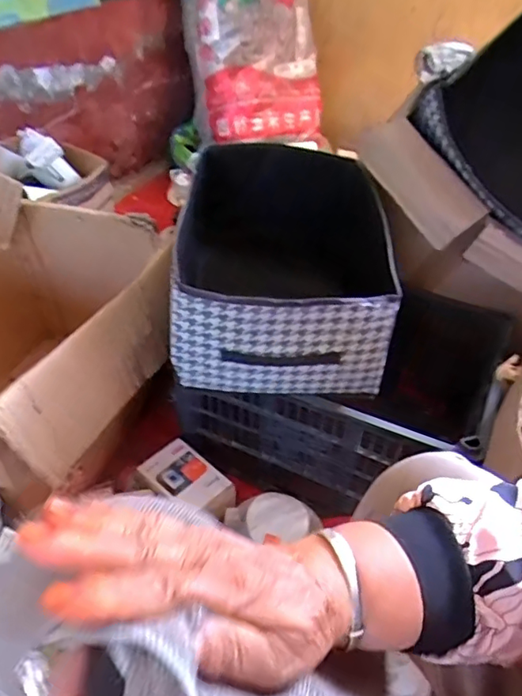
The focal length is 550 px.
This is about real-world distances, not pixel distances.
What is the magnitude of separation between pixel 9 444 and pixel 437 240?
27.82 inches

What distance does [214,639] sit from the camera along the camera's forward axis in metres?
0.218

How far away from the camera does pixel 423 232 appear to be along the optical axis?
90.6 cm

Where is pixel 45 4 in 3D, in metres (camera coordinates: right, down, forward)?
(-0.612, -0.975, 1.553)

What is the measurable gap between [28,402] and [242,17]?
1821 millimetres

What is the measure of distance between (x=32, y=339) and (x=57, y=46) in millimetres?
995

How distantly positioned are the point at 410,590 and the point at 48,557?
0.622 ft

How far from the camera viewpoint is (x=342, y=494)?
0.919 m

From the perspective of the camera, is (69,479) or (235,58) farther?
(235,58)

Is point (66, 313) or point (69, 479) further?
point (66, 313)

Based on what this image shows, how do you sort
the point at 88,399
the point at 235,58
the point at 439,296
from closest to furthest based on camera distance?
1. the point at 88,399
2. the point at 439,296
3. the point at 235,58

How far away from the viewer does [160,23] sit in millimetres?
2035

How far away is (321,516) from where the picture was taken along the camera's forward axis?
0.964 meters

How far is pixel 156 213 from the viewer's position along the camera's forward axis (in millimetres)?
2086

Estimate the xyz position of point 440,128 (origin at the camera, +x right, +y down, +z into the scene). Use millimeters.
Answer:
(286, -349, 870)

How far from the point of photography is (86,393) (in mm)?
770

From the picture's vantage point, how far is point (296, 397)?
0.803 meters

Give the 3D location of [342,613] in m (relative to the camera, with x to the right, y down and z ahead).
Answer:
(0.040, 0.132, 0.272)

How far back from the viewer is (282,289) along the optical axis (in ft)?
3.301

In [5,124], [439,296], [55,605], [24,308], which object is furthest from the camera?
[5,124]

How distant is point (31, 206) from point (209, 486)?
0.635 meters

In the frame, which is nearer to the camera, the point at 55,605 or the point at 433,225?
the point at 55,605

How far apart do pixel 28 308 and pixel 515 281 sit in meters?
0.970
